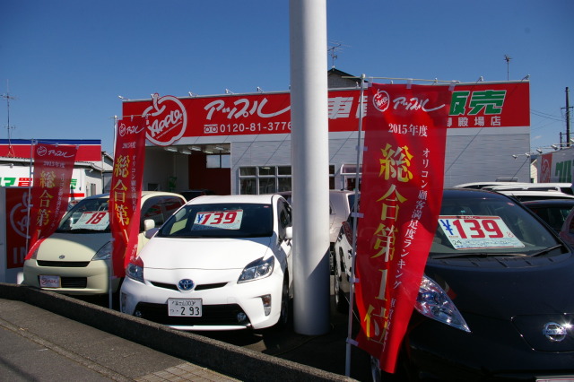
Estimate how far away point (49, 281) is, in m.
6.638
